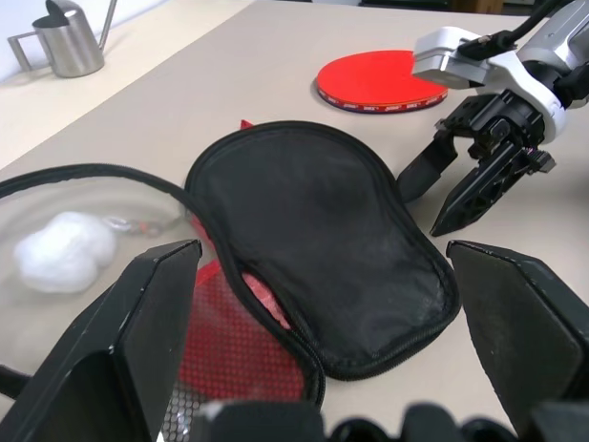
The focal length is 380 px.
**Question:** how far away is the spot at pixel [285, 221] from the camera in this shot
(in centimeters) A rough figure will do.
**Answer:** around 31 cm

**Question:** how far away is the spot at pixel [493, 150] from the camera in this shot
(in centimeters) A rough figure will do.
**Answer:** around 25 cm

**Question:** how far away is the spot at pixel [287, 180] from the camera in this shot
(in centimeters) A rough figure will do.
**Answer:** around 33 cm

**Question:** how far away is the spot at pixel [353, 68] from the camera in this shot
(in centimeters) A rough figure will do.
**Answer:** around 49 cm

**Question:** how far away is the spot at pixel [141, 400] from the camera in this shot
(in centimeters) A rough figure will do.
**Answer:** around 6 cm

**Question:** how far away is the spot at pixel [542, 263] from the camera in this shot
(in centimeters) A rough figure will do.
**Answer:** around 8 cm

